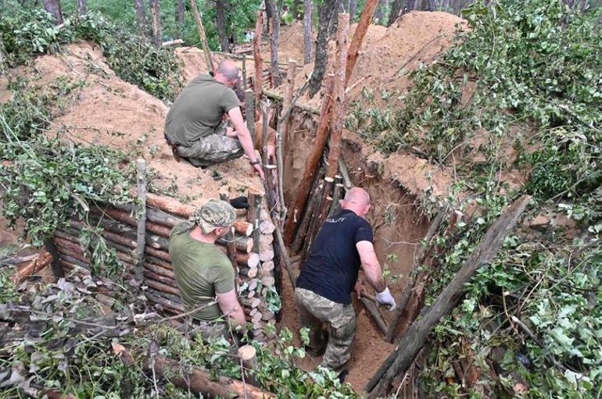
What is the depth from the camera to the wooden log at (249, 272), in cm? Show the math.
Edges: (238, 272), (257, 272)
True size parallel to the image plane: about 20.0 cm
Size in pixels = 257 - 238 = 19 px
Focal length: about 410 px
Distance = focal length * true size / size in pixels = 410 * 20.0 / 19 = 431.6 cm
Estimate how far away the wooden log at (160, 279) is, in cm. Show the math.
Edges: (143, 272), (176, 283)
True size parallel to the image plane: about 39.3 cm
Size in pixels = sqrt((176 - 143)^2 + (283 - 272)^2) = 35 px
Distance = focal length * true size / size in pixels = 410 * 39.3 / 35 = 460.4 cm
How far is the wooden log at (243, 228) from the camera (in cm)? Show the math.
Edges: (234, 225), (252, 230)
True size parallel to the image plane: about 18.9 cm
Size in pixels = sqrt((252 - 234)^2 + (230 - 225)^2) = 19 px
Distance = focal length * true size / size in pixels = 410 * 18.9 / 19 = 407.8 cm
